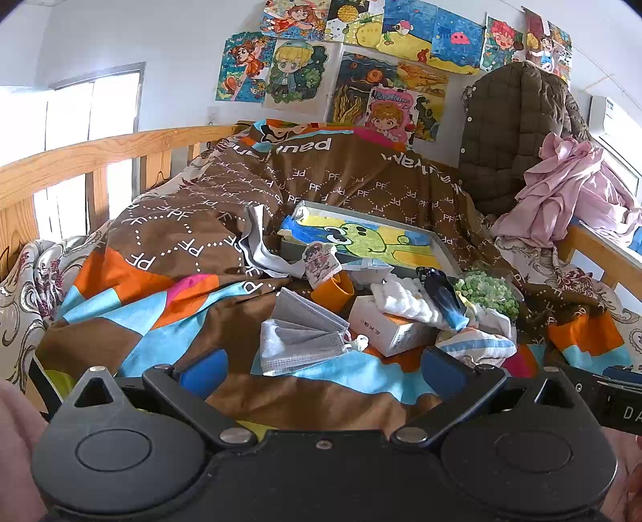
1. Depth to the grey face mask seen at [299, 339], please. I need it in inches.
Approximately 12.0 inches.
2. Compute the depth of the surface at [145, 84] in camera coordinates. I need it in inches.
It's 46.2 inches away.
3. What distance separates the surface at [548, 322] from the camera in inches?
It's about 15.7 inches away.
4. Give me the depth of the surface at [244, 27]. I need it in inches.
Around 41.5 inches.
